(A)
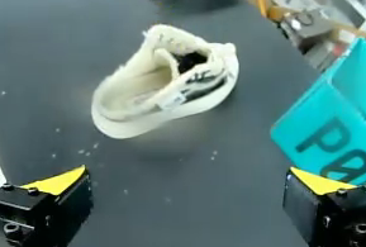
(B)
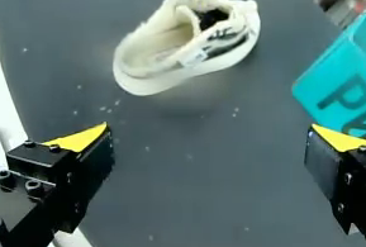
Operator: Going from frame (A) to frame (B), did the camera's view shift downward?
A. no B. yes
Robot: B
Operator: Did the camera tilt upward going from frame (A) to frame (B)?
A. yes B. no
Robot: B
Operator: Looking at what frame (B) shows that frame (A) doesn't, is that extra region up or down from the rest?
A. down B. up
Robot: A
